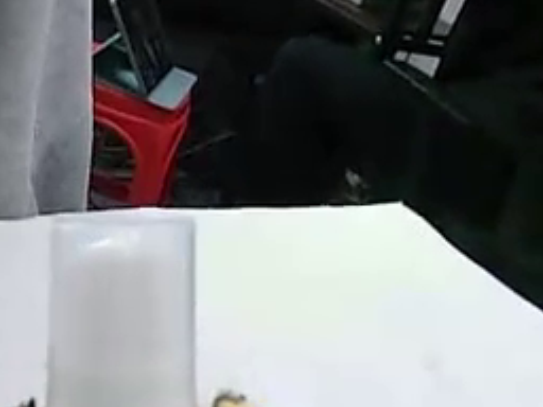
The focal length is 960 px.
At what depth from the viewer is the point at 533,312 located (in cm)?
68.8

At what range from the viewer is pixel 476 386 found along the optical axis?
56.5 cm

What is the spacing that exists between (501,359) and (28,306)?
0.974 ft

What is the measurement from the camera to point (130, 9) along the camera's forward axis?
57.70 inches

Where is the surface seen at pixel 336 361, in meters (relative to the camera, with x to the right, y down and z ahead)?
(0.036, 0.088, 0.539)

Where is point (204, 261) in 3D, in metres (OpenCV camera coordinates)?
(-0.041, 0.036, 0.594)

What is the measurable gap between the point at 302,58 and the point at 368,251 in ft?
3.182

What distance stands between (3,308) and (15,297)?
0.014 metres

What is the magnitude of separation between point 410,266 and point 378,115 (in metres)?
0.844

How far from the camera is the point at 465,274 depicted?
2.334ft

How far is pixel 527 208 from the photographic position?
144.1 centimetres

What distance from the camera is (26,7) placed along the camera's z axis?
48.7 centimetres

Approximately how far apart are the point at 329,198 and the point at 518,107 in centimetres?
34.4

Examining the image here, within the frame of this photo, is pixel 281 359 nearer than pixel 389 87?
Yes

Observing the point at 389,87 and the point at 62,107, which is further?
the point at 389,87

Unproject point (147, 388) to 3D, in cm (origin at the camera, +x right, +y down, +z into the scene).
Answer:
(-1.4, 2.1, 10.8)

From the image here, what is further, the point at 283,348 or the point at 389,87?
the point at 389,87

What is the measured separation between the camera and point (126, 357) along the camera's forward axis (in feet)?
0.353

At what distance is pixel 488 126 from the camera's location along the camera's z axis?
4.676ft

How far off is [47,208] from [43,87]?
0.082 m

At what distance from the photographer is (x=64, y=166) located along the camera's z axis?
1.841 feet
